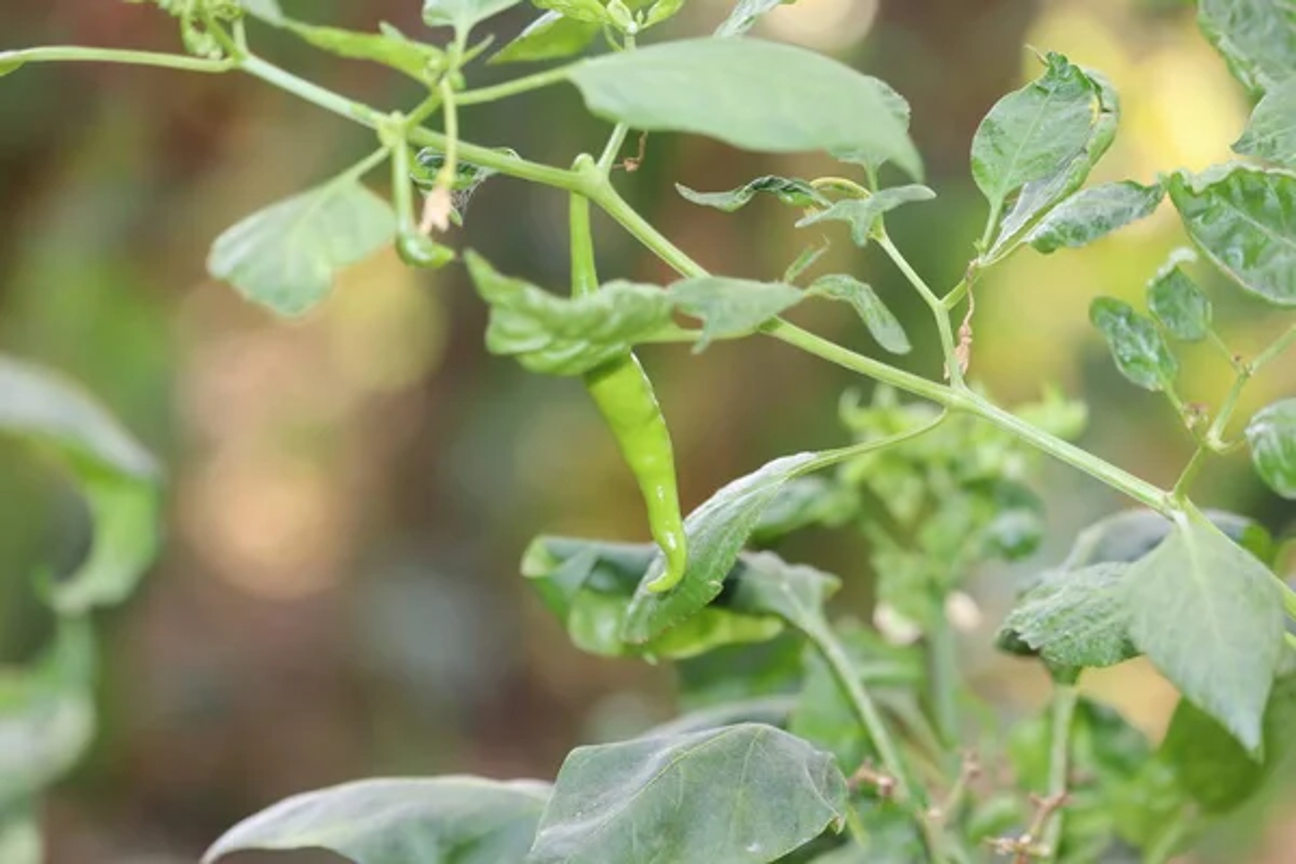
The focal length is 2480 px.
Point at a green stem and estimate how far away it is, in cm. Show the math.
Position in the image: (934, 309)
Edges: (884, 232), (962, 385)
Size in the image = √((962 - 884)² + (385 - 232)²) = 172 px
Real size ≈ 3.4 cm
Depth = focal length × real size / size in the image = 2480 × 3.4 / 172 = 49.0 cm
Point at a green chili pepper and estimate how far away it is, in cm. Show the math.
Position in the image: (636, 420)
Edges: (579, 165), (679, 579)
Size in the image = √((679 - 579)² + (579 - 165)²) = 426 px
Real size ≈ 8.8 cm
Depth = focal length × real size / size in the image = 2480 × 8.8 / 426 = 51.2 cm
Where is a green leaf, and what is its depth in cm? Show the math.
Position in the image: (748, 96)
Edges: (571, 74), (908, 135)
Size in the image = √((908 - 571)² + (135 - 74)²) = 342 px
Real size ≈ 5.8 cm
Depth = focal length × real size / size in the image = 2480 × 5.8 / 342 = 42.1 cm
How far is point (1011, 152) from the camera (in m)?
0.528
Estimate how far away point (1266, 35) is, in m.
0.518
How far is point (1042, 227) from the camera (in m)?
0.511
